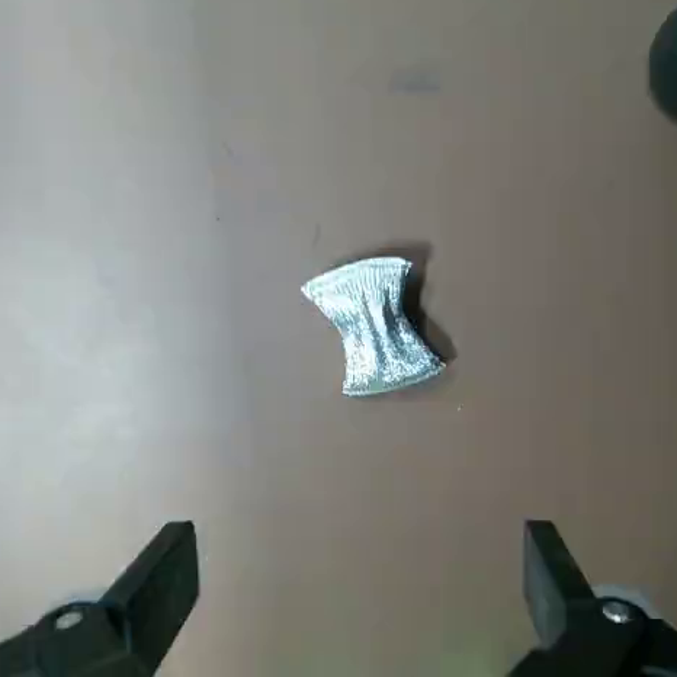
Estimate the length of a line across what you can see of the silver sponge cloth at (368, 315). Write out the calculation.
True span ≈ 11.9 cm
Opposite edges: (351, 264), (394, 390)
Span in the image = √((394 - 351)² + (390 - 264)²) = 133 px
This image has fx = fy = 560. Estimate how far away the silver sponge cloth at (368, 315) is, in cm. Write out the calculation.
Distance from the camera = focal length × true span / span in the image = 560 × 11.9 / 133 = 50.1 cm
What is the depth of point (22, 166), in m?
0.47
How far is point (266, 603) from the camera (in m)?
0.59
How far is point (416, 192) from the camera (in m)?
0.47
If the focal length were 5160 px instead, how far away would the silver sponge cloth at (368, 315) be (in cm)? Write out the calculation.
Distance from the camera = focal length × true span / span in the image = 5160 × 11.9 / 133 = 461.7 cm
